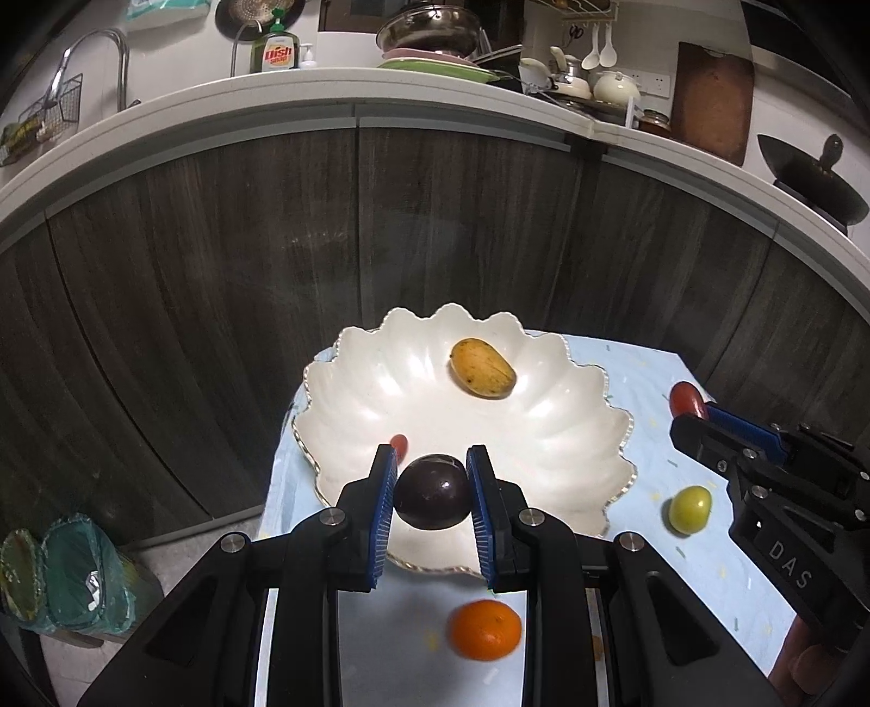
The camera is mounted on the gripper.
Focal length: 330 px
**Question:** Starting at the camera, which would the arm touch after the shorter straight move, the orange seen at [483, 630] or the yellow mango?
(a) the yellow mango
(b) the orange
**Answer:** (b) the orange

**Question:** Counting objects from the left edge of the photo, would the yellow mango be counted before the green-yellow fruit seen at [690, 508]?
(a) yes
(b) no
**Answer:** (a) yes

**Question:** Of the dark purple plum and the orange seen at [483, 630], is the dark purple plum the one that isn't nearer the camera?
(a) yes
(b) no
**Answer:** (b) no

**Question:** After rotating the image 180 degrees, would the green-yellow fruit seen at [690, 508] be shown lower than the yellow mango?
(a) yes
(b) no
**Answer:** (b) no

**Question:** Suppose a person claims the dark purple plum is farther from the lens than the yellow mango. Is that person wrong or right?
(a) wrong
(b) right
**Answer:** (a) wrong

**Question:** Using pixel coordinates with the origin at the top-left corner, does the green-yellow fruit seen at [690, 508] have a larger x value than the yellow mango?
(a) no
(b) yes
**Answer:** (b) yes

